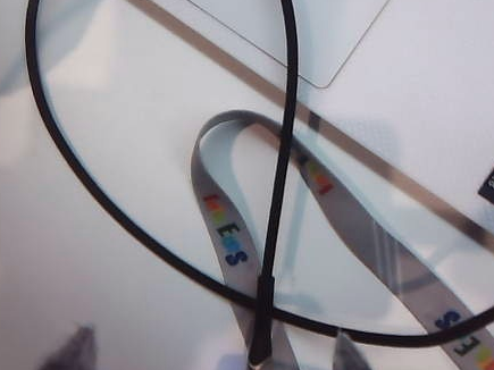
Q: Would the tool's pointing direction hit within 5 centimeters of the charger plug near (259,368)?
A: no
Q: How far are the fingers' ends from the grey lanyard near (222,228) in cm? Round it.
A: roughly 8 centimeters
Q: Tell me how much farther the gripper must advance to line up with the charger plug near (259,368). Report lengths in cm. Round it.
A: roughly 4 centimeters
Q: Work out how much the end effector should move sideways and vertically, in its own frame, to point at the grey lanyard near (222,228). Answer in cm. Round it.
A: left 1 centimeter, down 4 centimeters
